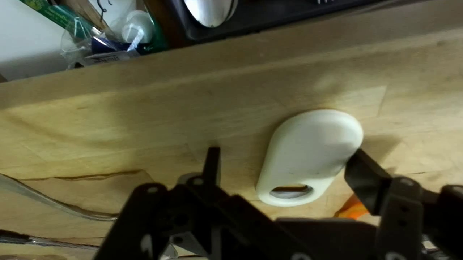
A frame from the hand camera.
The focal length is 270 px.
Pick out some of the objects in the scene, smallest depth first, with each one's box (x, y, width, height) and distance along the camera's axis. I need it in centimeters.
- white plastic scraper: [256, 109, 107, 98], 15.0 cm
- metal utensil handle: [0, 174, 119, 47], 18.2 cm
- metal spoon: [0, 230, 178, 29], 25.9 cm
- clear plastic bag: [61, 10, 107, 59], 25.9 cm
- white bottle cap: [121, 10, 34, 33], 26.1 cm
- metal utensil handle: [27, 237, 72, 14], 27.6 cm

